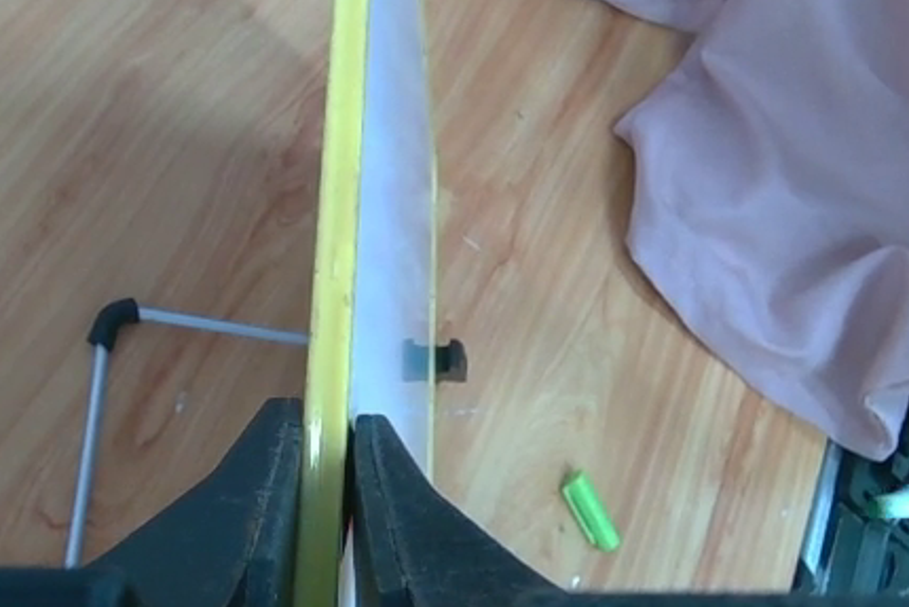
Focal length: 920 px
### Which side of the fingers is the green marker on, and how far over?
Measured left/right from the fingertips, the green marker sits 0.126m right.

### Going 0.067m along the direction the fingers point: short of the green marker still?
yes

